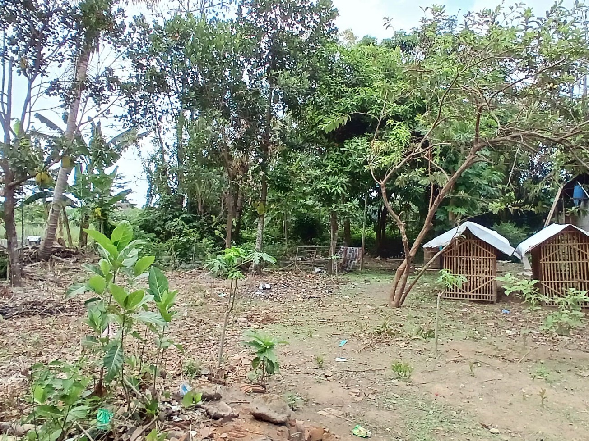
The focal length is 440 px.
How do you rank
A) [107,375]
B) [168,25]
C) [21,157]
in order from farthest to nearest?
[168,25] → [21,157] → [107,375]

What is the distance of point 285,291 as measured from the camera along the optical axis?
842 cm

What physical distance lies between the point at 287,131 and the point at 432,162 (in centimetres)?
476

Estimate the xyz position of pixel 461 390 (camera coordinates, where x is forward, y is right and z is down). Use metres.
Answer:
(3.65, 1.39, 1.41)

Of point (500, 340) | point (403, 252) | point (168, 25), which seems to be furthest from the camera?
point (403, 252)

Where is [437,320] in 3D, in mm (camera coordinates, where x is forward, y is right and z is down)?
(4912, 1595, 1125)

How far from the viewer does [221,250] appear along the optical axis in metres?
11.3

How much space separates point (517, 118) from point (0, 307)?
7215mm

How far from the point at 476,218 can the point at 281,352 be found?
10480mm

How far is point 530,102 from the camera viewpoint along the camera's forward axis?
18.4 feet

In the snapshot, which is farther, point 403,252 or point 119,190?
point 403,252

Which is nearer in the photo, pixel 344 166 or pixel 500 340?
pixel 500 340

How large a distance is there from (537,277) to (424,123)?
10.3 feet

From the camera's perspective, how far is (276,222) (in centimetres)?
1460

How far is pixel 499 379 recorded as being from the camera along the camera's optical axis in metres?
3.90

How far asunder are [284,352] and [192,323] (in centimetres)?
154

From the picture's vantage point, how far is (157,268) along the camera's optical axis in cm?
253

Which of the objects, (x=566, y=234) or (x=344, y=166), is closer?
(x=566, y=234)

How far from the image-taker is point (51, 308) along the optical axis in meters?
5.82

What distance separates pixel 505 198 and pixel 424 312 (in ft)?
11.3

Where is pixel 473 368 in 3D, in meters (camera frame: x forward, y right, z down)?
(4.17, 1.70, 1.41)

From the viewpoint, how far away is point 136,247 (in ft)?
8.43

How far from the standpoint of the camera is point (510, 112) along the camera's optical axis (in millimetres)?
6386
